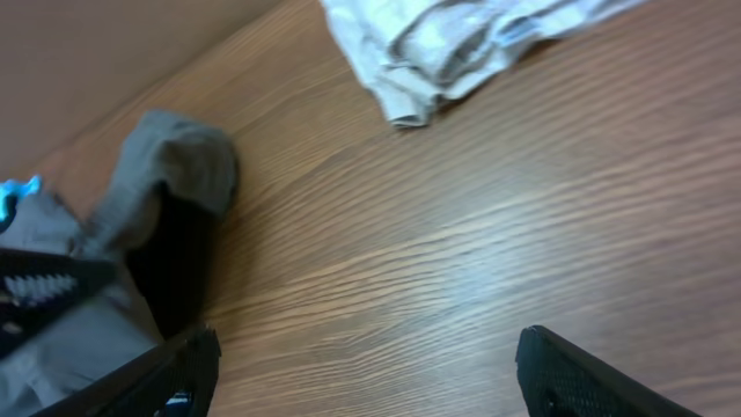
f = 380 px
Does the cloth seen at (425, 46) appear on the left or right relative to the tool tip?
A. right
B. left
A. right

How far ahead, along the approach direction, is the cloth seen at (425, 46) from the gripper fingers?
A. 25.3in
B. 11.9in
B. 11.9in

